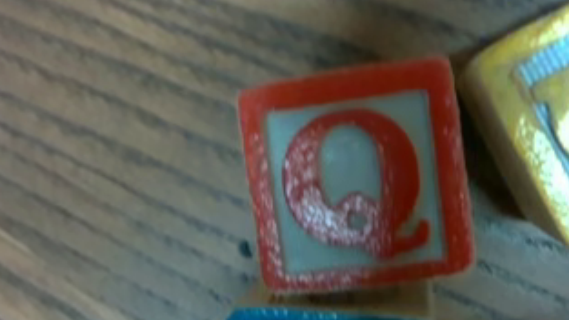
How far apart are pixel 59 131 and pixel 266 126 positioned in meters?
0.06

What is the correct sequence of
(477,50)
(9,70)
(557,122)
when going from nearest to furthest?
(557,122) → (477,50) → (9,70)

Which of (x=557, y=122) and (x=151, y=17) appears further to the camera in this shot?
(x=151, y=17)

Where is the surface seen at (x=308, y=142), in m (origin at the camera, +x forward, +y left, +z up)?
(0.079, -0.003, 0.002)

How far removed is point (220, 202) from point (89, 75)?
37 mm

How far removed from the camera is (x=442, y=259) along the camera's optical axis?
0.248 feet

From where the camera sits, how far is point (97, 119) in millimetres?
121

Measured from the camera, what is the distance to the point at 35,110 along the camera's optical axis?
12.4 centimetres

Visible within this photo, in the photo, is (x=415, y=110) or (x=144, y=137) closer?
(x=415, y=110)

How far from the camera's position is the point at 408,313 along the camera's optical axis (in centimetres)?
8.0

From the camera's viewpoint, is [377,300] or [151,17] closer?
[377,300]

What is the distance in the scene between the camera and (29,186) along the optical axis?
0.12 meters

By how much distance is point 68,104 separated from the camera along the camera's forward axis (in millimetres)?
122

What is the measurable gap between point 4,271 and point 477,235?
9.6cm

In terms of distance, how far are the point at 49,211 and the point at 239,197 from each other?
0.04m

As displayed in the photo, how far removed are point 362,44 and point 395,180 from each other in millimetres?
40

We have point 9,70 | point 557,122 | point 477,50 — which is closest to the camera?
point 557,122

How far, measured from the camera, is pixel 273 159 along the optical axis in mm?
80

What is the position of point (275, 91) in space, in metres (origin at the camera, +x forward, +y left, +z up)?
(0.080, 0.001, 0.009)

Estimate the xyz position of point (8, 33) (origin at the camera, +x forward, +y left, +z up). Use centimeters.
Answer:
(12.4, 5.6, 2.6)

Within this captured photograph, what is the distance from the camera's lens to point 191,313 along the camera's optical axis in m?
0.12

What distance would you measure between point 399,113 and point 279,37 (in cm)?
4.3

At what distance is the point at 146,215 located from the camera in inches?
4.69
